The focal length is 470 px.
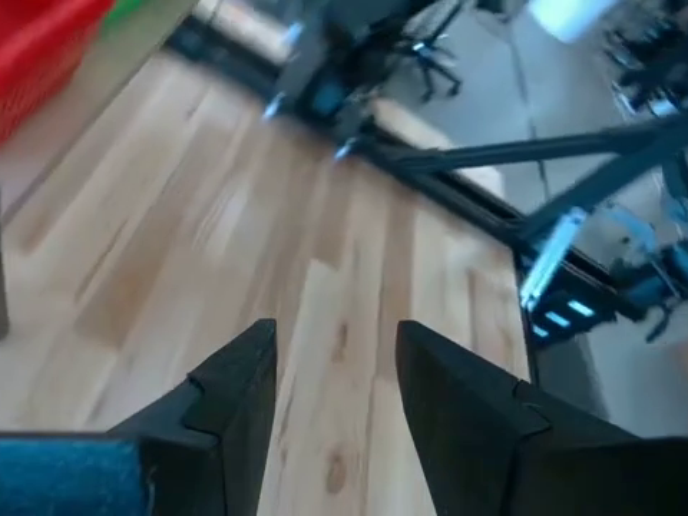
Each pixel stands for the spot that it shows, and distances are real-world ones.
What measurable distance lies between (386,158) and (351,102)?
0.09 metres

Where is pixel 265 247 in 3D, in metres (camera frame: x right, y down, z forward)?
(-0.079, -0.011, 0.462)

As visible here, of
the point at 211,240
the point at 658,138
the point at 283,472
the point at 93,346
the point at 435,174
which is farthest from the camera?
the point at 435,174

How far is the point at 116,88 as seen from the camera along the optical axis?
271mm

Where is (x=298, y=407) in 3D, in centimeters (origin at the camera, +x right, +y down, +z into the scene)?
(-3.9, 12.7, 38.9)

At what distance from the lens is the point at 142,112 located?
0.47 meters

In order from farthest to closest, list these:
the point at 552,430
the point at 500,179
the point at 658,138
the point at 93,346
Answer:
the point at 500,179 > the point at 658,138 > the point at 93,346 > the point at 552,430

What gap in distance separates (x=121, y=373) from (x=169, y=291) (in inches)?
3.15

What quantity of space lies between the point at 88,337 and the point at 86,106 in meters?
0.17

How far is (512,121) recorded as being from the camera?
3176 mm

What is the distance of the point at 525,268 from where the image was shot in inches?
28.33

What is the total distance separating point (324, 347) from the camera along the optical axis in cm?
43.8

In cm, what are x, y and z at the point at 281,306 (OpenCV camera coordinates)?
(-6.0, 4.5, 43.4)

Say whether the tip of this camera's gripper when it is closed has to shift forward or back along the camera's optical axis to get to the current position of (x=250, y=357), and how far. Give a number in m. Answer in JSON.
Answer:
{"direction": "back", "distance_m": 0.029}

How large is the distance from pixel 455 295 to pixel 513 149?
201mm

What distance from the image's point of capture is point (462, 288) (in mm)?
607

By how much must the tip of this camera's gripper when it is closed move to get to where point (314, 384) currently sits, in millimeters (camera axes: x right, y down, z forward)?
(-27, 92, 300)

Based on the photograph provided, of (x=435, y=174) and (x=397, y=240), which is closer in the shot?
(x=397, y=240)

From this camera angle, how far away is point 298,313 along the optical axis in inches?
17.37

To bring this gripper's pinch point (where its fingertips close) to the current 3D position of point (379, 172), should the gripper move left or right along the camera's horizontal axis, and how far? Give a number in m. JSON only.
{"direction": "right", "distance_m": 0.046}

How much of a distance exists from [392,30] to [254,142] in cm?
19.4

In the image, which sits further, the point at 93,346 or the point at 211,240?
the point at 211,240

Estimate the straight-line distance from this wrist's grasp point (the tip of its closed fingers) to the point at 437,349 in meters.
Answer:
0.03

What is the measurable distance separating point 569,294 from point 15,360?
758 mm

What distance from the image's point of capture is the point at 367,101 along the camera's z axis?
59.7 cm

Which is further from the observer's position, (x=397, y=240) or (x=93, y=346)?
(x=397, y=240)

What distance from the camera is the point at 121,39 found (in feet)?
0.95
